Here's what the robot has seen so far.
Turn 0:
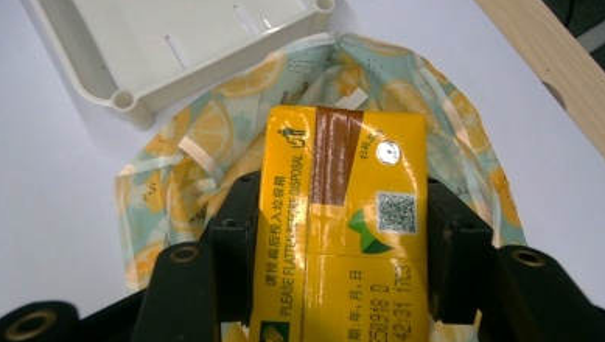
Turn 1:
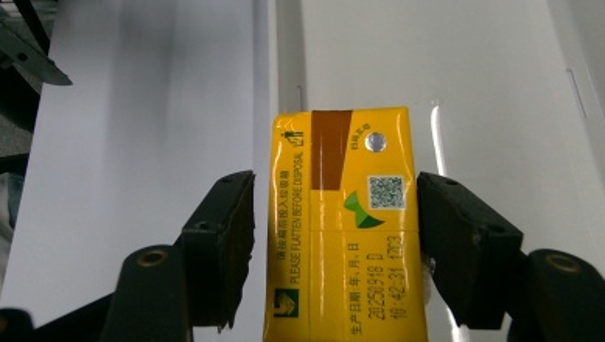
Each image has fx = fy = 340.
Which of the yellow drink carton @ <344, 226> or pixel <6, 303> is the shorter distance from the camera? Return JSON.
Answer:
{"answer": "yellow drink carton @ <344, 226>"}
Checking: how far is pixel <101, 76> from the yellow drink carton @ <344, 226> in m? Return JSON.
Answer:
{"answer_m": 0.234}
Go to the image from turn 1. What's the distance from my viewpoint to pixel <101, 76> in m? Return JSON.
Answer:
{"answer_m": 0.236}
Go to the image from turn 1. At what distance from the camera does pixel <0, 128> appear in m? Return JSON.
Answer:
{"answer_m": 1.023}
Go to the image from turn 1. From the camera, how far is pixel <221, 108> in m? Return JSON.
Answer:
{"answer_m": 0.224}
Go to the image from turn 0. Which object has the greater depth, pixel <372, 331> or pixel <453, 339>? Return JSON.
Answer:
{"answer": "pixel <453, 339>"}
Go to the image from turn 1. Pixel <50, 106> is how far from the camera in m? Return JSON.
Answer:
{"answer_m": 0.231}
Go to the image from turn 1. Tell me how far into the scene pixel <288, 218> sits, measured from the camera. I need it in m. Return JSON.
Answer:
{"answer_m": 0.078}
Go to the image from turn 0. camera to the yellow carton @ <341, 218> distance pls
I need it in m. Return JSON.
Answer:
{"answer_m": 0.082}
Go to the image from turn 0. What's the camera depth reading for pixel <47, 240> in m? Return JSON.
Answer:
{"answer_m": 0.228}
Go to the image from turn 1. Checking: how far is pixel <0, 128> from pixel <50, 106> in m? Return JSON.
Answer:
{"answer_m": 1.095}
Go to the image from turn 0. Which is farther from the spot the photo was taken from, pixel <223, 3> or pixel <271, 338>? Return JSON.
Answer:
{"answer": "pixel <223, 3>"}
